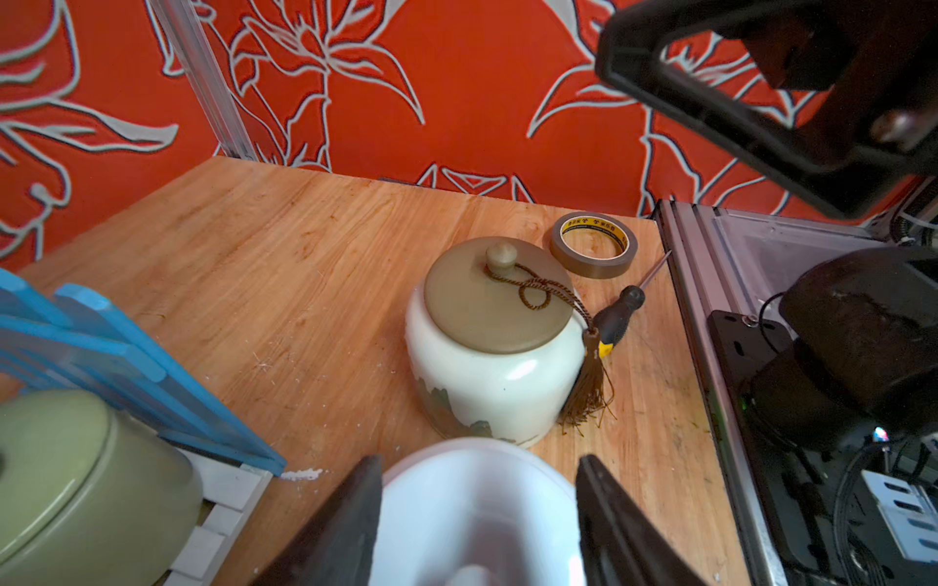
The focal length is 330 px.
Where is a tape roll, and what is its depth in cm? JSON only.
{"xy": [591, 267], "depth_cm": 36.9}
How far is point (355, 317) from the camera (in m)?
0.327
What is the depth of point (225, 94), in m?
0.546
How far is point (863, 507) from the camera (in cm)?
21.7
